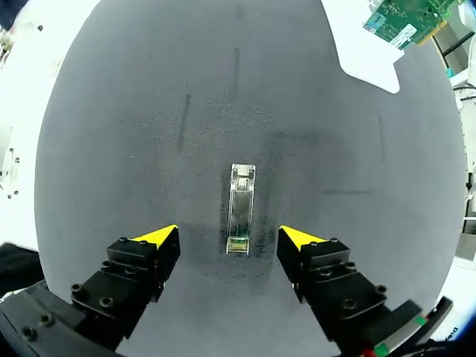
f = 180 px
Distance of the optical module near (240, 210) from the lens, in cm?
The camera is 11.3cm from the optical module near (240, 210).
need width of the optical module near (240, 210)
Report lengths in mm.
Roughly 15mm.
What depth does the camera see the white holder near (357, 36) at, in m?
I'd say 0.133m.
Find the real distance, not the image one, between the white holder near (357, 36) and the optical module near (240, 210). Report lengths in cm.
Approximately 21.5cm.
